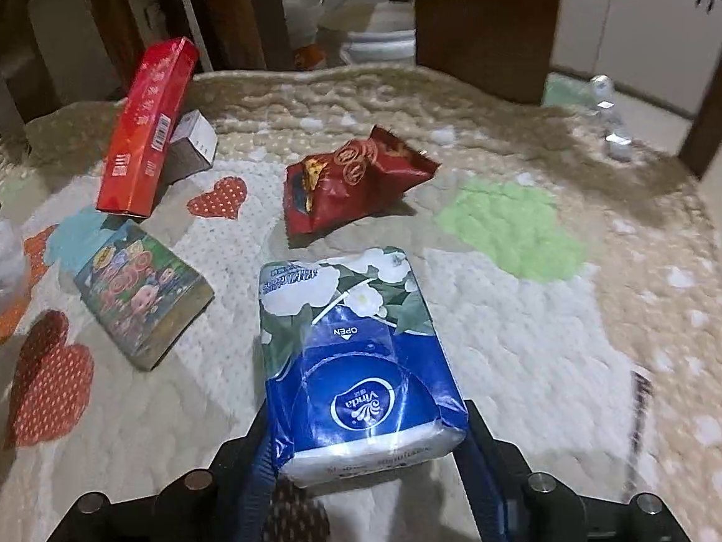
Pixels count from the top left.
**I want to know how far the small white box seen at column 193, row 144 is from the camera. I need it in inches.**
9.3 inches

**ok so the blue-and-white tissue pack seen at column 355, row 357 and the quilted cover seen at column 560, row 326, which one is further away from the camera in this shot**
the quilted cover

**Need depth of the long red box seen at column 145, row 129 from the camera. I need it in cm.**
20.7 centimetres

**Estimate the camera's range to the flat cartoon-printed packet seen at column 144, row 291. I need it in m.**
0.176 metres

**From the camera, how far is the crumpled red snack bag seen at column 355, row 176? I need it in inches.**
7.7 inches

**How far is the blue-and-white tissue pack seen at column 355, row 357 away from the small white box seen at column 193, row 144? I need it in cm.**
22.1 centimetres

